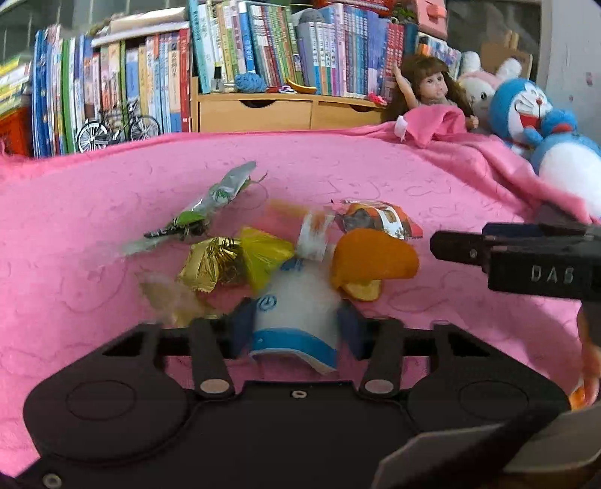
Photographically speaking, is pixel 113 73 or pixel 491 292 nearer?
pixel 491 292

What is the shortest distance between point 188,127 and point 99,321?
0.46 m

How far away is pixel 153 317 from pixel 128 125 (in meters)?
0.48

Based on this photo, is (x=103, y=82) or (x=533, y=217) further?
(x=103, y=82)

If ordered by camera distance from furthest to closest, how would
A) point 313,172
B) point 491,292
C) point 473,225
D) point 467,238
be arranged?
point 313,172, point 473,225, point 491,292, point 467,238

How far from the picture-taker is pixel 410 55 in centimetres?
50.9

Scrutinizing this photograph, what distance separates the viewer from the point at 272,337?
0.13 meters

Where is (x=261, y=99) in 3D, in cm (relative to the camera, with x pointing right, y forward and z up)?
(-7.6, 51.7, 27.9)

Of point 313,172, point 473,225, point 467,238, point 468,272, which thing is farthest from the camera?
point 313,172

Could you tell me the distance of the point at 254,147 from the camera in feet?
1.49

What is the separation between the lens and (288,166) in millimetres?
383

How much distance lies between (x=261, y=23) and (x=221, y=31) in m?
0.09

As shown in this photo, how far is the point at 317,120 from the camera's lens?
1.901 ft

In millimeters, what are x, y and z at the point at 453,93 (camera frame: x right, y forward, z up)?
(346, 496, 320)

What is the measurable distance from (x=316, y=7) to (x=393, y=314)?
696mm

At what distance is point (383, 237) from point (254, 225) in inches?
4.61

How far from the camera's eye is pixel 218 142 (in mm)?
470

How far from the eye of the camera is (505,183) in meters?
0.35

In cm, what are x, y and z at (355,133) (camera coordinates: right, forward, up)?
(12.5, 58.3, 22.8)

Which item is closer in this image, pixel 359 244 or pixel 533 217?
pixel 359 244

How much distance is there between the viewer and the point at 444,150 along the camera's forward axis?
1.468 feet

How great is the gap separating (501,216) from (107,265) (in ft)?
1.52

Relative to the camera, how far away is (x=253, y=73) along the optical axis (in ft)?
1.64
